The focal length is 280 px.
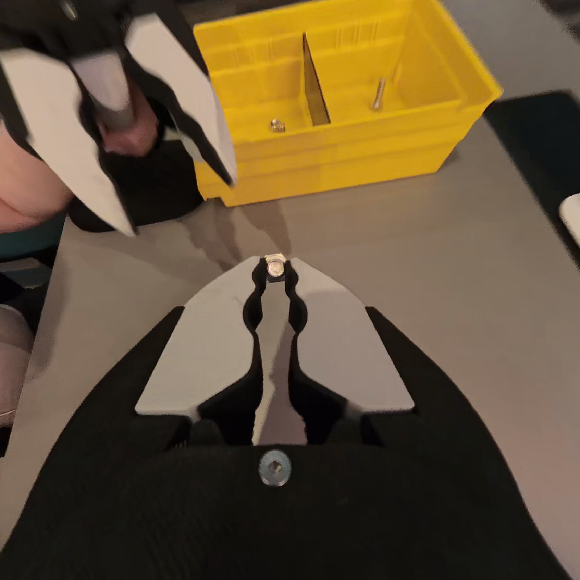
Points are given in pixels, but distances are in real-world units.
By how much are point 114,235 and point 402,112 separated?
35.1 cm

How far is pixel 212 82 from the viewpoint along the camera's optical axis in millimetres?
368

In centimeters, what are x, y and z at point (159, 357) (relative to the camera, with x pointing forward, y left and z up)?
(7.6, 3.7, -1.9)

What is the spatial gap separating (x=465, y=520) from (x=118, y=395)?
73mm

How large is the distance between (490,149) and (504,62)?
180mm

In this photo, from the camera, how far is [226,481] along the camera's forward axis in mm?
50

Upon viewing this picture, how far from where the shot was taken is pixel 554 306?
278 mm

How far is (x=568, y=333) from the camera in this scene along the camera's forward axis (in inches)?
10.58

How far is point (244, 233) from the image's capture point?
0.33 metres

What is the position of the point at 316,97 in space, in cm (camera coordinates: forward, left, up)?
(32.1, -3.0, 23.3)

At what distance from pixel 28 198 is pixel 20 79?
0.29 m

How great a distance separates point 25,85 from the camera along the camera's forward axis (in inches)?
4.51

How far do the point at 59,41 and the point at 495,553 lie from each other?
0.754ft

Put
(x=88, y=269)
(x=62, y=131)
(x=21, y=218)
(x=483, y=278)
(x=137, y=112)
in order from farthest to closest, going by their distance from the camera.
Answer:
(x=21, y=218), (x=88, y=269), (x=483, y=278), (x=137, y=112), (x=62, y=131)

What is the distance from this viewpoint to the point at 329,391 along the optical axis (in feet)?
0.23

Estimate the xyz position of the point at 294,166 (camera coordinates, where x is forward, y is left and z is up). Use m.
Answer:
(0.288, -0.004, 0.132)

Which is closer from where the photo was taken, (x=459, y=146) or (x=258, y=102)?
(x=459, y=146)

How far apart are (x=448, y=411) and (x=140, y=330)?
303 mm

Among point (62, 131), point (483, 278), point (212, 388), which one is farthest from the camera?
point (483, 278)

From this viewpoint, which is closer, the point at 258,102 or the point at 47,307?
the point at 47,307

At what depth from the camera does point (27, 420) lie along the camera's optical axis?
0.881 ft

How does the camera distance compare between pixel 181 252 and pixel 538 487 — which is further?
pixel 181 252

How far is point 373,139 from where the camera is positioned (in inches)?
10.52
